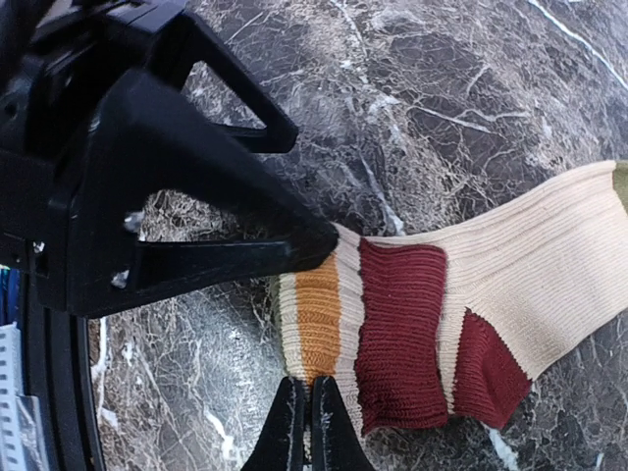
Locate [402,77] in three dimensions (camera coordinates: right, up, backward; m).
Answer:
(0.061, 0.099, -0.188)

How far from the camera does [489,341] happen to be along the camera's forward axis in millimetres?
122

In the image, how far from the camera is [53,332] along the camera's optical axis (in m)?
0.175

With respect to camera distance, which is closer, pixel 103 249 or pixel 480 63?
pixel 103 249

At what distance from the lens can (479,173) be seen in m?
0.157

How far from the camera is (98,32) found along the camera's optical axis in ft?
0.224

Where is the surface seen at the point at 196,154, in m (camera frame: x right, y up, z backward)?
(-0.021, 0.016, -0.062)

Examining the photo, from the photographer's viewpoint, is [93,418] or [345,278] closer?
[345,278]

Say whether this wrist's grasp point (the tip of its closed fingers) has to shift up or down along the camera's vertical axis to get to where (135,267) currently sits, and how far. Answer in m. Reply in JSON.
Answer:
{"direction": "up", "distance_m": 0.043}

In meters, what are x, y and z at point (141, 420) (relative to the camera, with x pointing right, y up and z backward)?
(-0.087, -0.098, -0.146)

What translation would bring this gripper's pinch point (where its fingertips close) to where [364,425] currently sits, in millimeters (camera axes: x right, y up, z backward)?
(23, -22, -21)

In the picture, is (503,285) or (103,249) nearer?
(103,249)

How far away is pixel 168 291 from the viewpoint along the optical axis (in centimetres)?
9.1

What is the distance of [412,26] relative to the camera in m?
0.204

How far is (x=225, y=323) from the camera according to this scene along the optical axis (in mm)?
156

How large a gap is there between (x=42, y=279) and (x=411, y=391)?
0.415 ft

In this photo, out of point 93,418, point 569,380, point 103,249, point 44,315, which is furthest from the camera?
point 44,315

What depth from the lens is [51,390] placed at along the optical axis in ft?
0.526

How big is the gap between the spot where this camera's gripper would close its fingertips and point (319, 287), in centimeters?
3.9

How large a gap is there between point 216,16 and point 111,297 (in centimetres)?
28.2

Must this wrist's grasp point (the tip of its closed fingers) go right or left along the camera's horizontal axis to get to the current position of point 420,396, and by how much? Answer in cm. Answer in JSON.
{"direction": "right", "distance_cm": 4.4}

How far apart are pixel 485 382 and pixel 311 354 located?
0.256 ft

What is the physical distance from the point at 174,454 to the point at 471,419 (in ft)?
0.469

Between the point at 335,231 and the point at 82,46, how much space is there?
0.302 feet

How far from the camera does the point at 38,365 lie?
0.168 m

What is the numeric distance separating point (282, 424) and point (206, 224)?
0.128 metres

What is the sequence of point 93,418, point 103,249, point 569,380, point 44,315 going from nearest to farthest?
point 103,249, point 569,380, point 93,418, point 44,315
